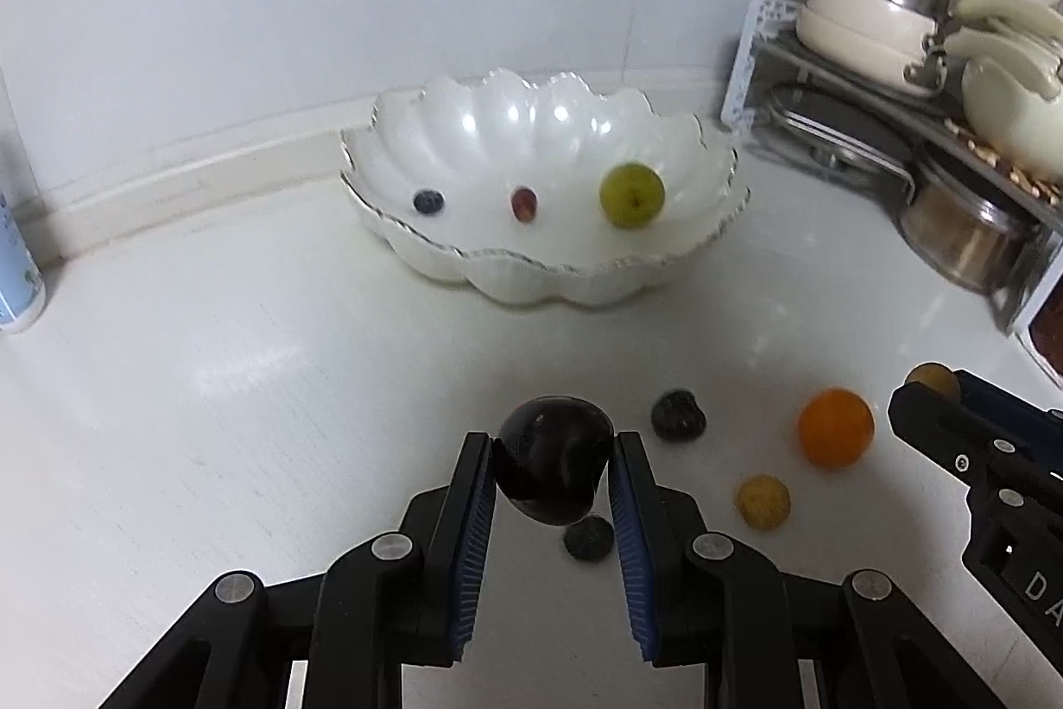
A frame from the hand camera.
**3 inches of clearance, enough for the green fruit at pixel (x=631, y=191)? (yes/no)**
Yes.

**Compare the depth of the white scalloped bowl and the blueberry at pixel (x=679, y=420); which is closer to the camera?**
blueberry

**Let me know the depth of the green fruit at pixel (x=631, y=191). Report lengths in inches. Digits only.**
14.5

